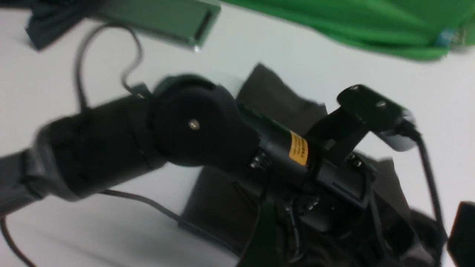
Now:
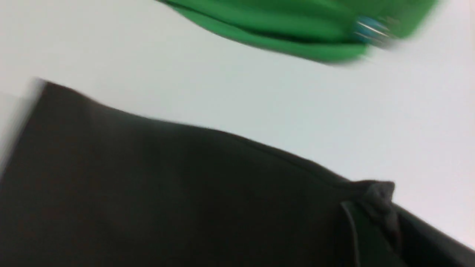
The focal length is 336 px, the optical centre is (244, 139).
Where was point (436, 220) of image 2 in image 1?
out of view
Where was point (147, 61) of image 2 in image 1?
[299, 72]
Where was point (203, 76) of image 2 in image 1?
[331, 80]
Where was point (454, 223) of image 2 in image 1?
out of view
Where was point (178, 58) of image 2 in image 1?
[316, 70]
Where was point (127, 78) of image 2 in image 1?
[289, 80]
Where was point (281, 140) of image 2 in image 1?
hidden
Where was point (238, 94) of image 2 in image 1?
hidden
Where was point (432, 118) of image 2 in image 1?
out of view
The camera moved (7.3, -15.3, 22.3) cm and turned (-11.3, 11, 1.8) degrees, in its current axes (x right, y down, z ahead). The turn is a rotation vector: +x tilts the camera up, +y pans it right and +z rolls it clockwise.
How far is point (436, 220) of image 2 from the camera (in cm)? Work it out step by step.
Same point in image 1: out of view, so can't triangulate
Depth by eye ≈ 32.7 cm
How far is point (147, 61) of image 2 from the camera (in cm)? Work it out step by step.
Same point in image 1: (299, 72)
Lens distortion: small
With the camera's turn undone = (299, 72) rotated by (11.3, -11, -1.8) degrees = (232, 0)
Parallax in x = 232 - 147 = 85 px
Pixels from centre = 232 - 244 = -12 px
Depth = (focal length * move right - pixels from centre * move ahead) / parallax = (336 * 7.3 - (-12) * 22.3) / 85 = (2452.8 - (-267.6)) / 85 = 2720.4 / 85 = 32.0 cm
